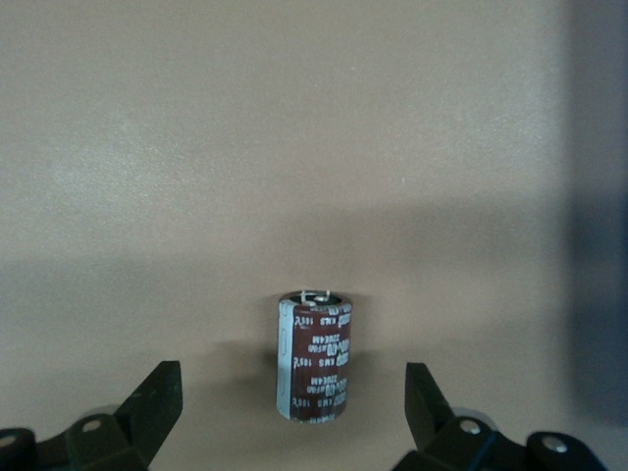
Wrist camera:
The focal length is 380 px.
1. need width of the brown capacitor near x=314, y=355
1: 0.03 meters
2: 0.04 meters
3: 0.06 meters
1
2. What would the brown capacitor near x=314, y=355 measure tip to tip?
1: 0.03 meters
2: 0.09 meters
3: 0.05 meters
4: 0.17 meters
3
